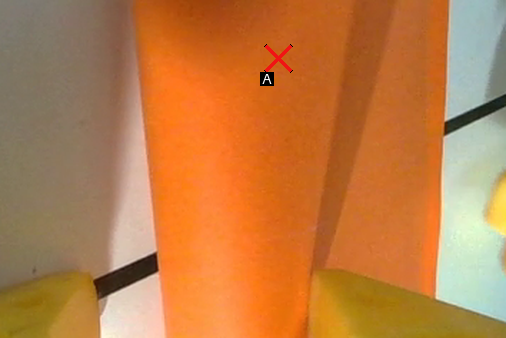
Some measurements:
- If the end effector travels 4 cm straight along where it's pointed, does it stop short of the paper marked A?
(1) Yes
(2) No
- (2)
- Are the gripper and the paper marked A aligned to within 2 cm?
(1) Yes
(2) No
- (2)
